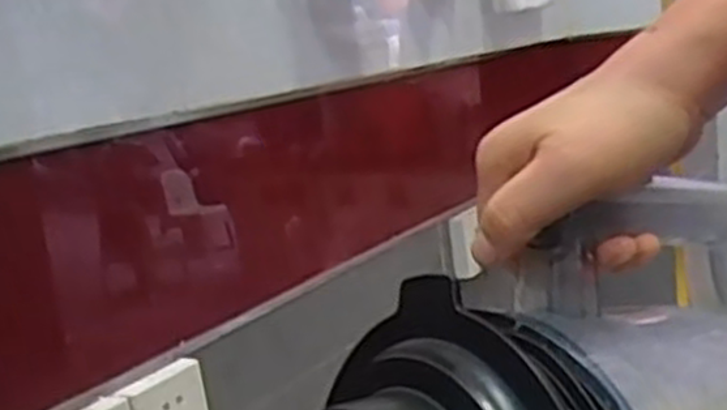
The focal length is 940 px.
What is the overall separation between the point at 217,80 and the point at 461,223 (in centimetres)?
57.4

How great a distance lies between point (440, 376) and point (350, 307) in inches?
31.30

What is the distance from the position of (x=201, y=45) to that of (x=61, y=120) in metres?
0.310

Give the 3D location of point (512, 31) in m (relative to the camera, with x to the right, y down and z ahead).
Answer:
(0.263, -0.303, 1.663)

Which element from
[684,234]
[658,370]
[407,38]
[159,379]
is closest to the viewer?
[658,370]

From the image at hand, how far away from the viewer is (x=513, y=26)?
5.464 ft

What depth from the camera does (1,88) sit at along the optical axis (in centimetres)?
152.6

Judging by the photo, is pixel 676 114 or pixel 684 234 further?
pixel 684 234

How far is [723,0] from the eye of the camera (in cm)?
35.1

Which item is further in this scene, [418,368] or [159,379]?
[159,379]

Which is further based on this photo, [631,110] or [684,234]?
[684,234]

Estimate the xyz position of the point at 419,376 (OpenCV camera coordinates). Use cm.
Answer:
(1.9, 5.9, 31.8)

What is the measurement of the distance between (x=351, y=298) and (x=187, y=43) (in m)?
0.655

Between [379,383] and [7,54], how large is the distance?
49.56 inches

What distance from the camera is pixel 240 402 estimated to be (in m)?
0.977

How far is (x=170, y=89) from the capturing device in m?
1.725

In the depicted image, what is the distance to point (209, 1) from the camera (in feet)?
4.856

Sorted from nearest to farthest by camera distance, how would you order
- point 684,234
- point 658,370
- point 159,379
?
point 658,370
point 684,234
point 159,379

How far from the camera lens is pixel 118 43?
153.4cm

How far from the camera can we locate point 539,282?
1.234ft

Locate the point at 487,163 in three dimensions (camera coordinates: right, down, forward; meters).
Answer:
(0.049, -0.016, 0.370)

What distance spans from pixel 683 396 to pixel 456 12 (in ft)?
3.926

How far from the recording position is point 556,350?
299 millimetres
